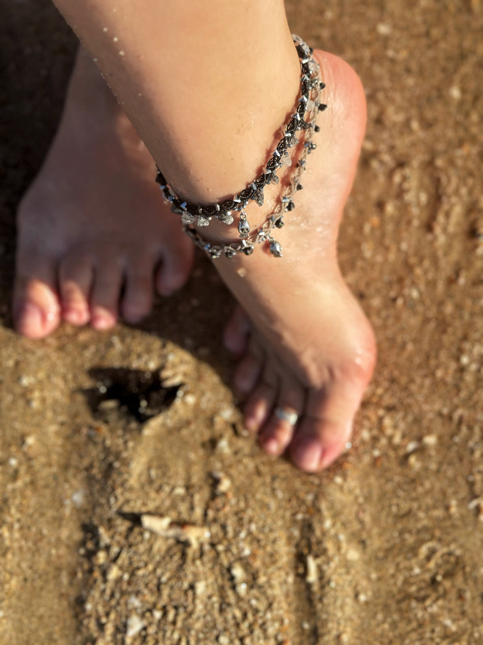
the anklet at (264,178) real width = 68 mm
depth to the anklet at (264,178) = 424 mm
